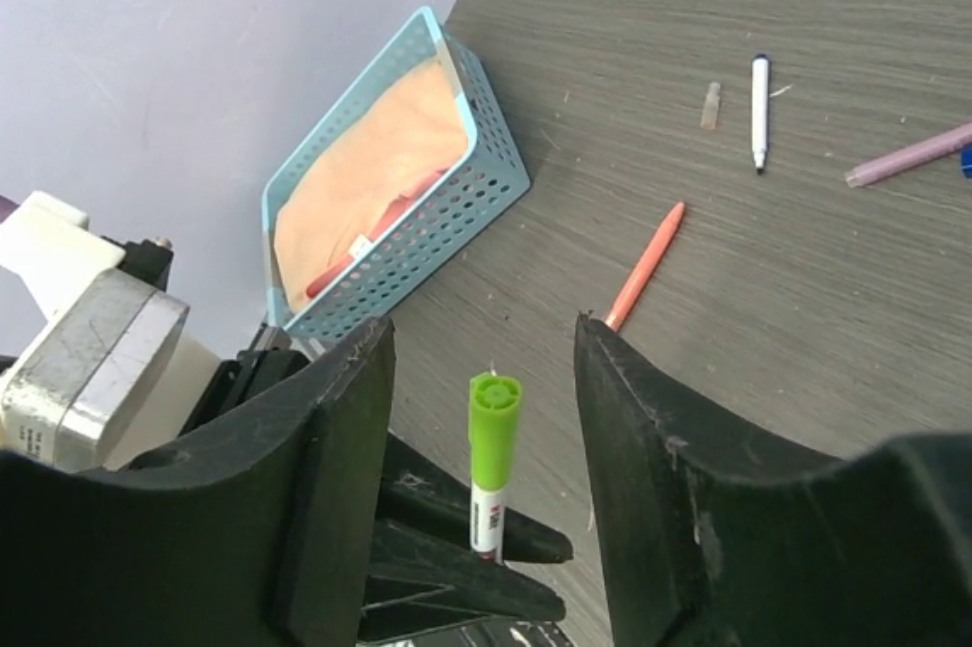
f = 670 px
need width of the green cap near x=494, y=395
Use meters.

0.011 meters

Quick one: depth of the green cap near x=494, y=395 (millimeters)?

156 millimeters

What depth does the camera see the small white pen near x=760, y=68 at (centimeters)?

44.5 centimeters

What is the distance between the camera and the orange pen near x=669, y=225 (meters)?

0.455 meters

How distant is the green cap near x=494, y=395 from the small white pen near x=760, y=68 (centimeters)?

37.3 centimeters

